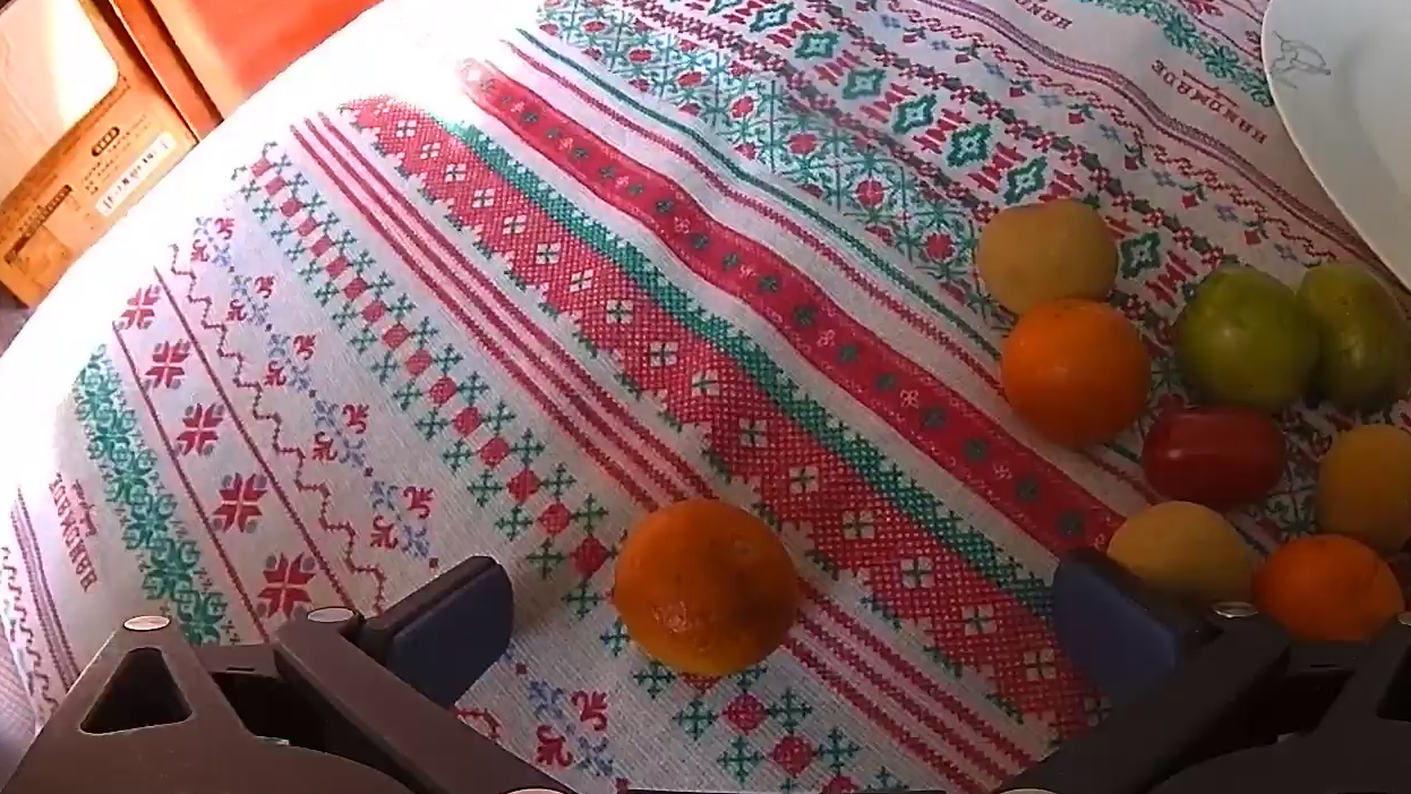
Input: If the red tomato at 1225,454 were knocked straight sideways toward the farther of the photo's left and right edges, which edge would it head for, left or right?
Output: left
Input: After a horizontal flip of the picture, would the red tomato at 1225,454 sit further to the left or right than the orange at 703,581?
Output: left
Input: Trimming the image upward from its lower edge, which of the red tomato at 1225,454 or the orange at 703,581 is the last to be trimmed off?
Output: the red tomato
